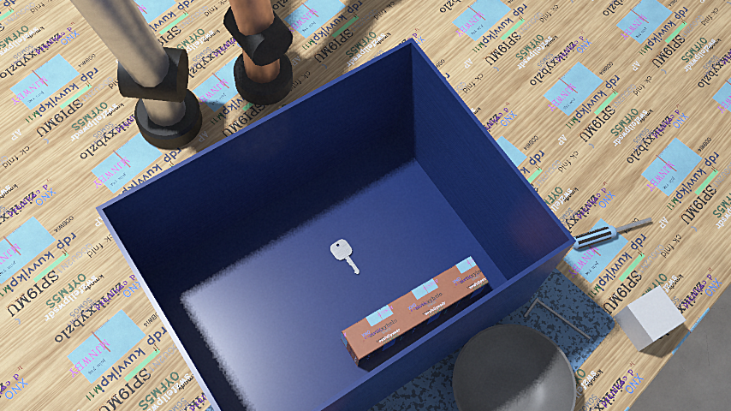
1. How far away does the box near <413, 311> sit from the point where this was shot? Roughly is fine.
39 inches
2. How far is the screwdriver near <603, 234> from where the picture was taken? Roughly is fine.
42 inches
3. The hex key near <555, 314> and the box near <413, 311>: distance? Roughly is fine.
8 inches
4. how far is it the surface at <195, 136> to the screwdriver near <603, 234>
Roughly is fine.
22 inches
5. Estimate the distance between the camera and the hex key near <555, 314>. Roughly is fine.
41 inches
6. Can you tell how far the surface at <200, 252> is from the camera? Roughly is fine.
41 inches
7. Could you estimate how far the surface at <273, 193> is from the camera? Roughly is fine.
42 inches
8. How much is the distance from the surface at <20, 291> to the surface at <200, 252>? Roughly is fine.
9 inches
